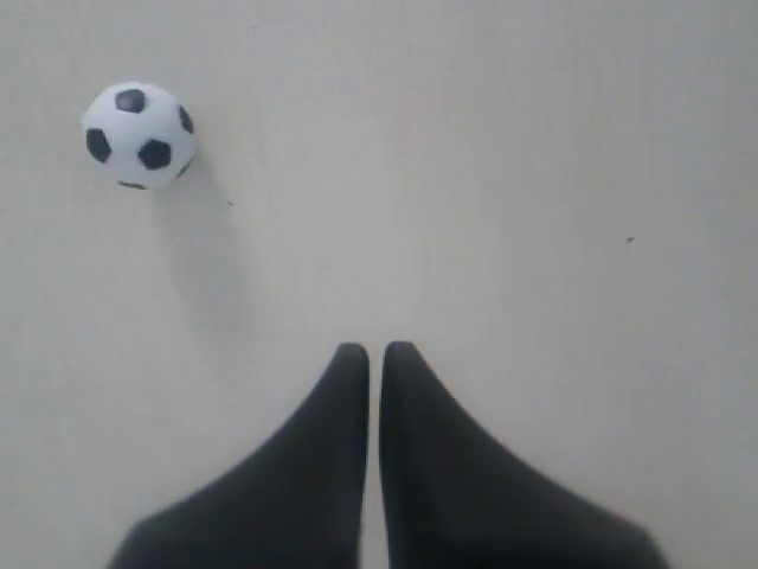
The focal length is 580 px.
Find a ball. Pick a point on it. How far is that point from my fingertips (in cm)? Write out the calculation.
Where the fingertips would meet: at (384, 413), depth ≈ 12.0 cm
Ball: at (140, 133), depth ≈ 18.1 cm
Ahead = object depth − fingertip depth = 18.1 − 12.0 = 6.1 cm
Right of the fingertips ≈ -7.5 cm
Down from the fingertips ≈ -7.0 cm
Straight-line distance = √(ahead² + right² + down²) = √(6.1² + (-7.5)² + (-7.0)²) = 11.9 cm
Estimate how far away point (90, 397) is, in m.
0.26
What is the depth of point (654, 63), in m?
0.17
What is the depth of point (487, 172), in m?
0.19
